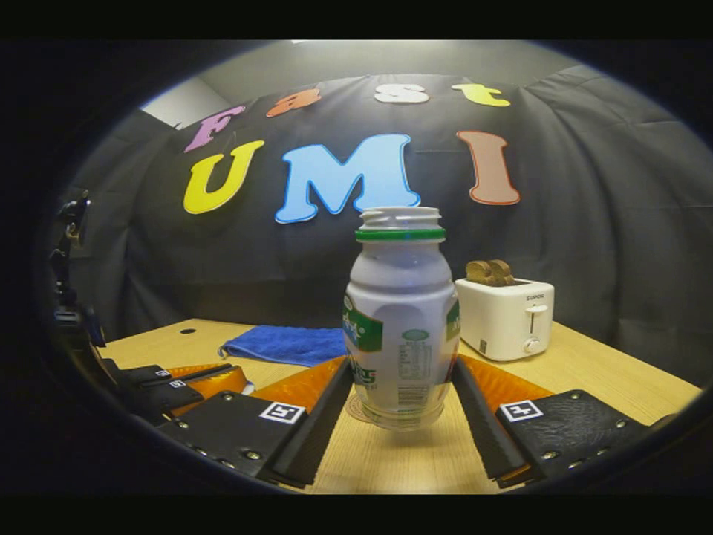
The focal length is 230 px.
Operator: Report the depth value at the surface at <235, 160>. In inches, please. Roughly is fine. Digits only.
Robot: 22
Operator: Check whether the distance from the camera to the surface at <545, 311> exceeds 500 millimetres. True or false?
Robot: False
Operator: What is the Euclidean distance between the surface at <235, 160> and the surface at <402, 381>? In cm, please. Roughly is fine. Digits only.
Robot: 81
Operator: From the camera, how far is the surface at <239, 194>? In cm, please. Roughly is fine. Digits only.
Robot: 57
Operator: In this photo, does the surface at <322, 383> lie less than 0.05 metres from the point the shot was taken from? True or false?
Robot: False
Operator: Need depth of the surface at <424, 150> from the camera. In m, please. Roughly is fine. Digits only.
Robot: 0.47
